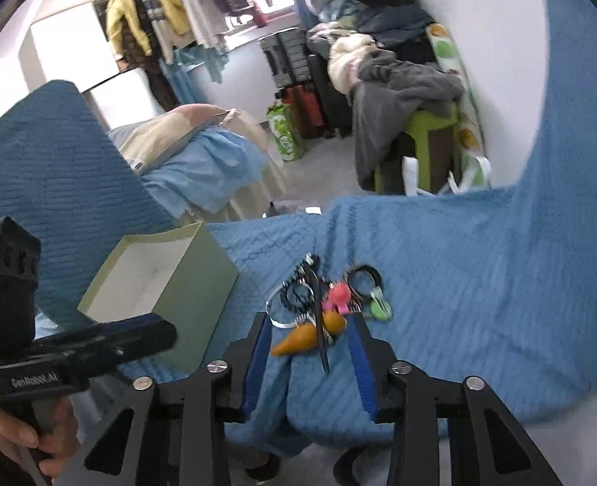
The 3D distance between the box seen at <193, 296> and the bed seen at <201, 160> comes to 50.3 centimeters.
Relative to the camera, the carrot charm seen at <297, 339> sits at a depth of 25.7 centimeters.
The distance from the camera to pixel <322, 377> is 24.2 centimeters.
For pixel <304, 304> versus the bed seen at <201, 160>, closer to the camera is pixel <304, 304>.
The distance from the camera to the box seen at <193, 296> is 29.1 centimeters.
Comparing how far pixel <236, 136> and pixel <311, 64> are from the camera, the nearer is pixel <236, 136>.
